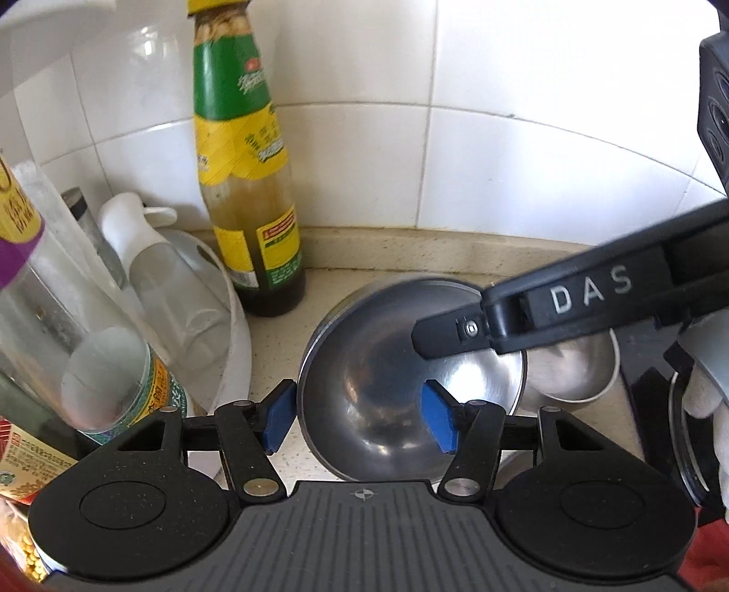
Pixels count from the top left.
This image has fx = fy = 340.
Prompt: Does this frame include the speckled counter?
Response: yes

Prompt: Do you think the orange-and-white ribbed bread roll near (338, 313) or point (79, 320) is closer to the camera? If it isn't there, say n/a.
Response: n/a

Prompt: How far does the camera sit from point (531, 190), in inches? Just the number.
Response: 11.0

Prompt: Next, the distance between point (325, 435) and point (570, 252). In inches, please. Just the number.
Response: 12.5

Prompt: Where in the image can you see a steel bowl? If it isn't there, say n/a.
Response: (391, 388)

